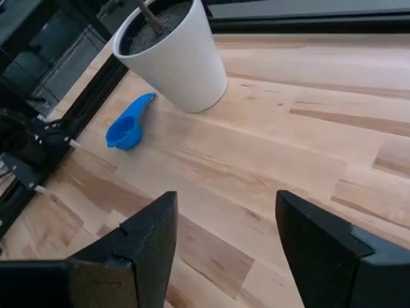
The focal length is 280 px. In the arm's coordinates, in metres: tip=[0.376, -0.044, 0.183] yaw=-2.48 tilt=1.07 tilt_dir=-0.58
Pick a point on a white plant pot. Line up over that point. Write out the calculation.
White plant pot: pixel (173, 51)
Going straight down, the gripper lands at: (323, 285)
Gap right in the image ~ -0.089 m
Gap up in the image ~ 0.243 m
Image right, in the arm's axes = (cos(yaw), sin(yaw)) = (cos(-2.48), sin(-2.48)) = (-0.789, -0.614)
Image up, in the arm's axes = (-sin(yaw), cos(yaw)) = (0.614, -0.789)
Move = gap right * image right + gap up * image up = -0.089 * (-0.789, -0.614) + 0.243 * (0.614, -0.789) = (0.219, -0.137) m
Target = tip + move = (0.376, -0.044) + (0.219, -0.137) = (0.595, -0.181) m
Length of the move = sqrt(0.219**2 + (-0.137)**2) = 0.258 m
Lined up before moving (within 0.02 m)? 0.258 >= 0.02, so no
